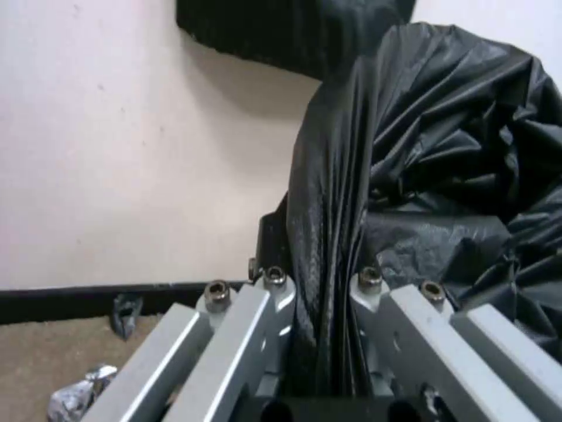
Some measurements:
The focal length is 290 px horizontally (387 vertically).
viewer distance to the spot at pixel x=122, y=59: 15.1 inches
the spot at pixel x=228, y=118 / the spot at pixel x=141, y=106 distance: 4.9 inches
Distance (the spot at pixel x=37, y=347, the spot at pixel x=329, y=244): 22.8 inches
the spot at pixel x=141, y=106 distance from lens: 16.3 inches
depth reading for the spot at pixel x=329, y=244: 4.1 inches
